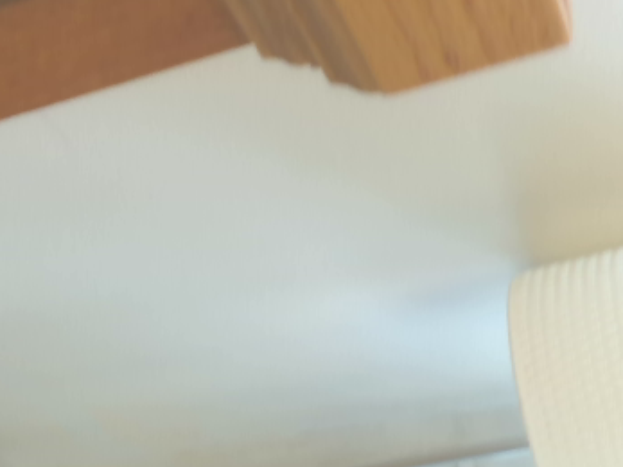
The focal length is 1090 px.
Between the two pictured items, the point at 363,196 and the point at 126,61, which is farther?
the point at 363,196

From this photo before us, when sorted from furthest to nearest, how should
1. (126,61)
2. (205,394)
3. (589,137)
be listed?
(205,394)
(589,137)
(126,61)

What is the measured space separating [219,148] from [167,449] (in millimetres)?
467

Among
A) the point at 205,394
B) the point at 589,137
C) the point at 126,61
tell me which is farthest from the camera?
the point at 205,394

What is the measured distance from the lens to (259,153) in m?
0.610

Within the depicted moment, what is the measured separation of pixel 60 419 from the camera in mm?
942

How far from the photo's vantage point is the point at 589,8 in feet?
1.678

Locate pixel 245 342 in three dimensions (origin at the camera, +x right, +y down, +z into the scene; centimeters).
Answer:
(-5.0, 8.1, 80.8)

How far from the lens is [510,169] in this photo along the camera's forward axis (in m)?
0.617

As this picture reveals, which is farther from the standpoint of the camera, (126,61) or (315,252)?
(315,252)

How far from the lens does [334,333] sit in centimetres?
78.9

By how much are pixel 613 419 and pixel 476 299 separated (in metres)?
0.150

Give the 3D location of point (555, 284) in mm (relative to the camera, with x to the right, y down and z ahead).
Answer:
(145, 30, 646)

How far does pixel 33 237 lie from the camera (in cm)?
69.3

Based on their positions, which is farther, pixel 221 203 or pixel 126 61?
pixel 221 203

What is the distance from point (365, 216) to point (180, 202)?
0.367 ft

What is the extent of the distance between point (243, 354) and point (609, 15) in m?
0.413

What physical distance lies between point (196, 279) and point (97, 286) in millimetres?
69

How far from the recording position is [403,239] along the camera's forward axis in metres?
0.681

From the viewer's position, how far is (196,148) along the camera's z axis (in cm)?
60.7

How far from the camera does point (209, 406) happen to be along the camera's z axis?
91.0 centimetres

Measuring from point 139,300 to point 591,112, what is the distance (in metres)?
0.342

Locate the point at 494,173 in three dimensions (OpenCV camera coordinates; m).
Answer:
(0.104, -0.034, 0.621)
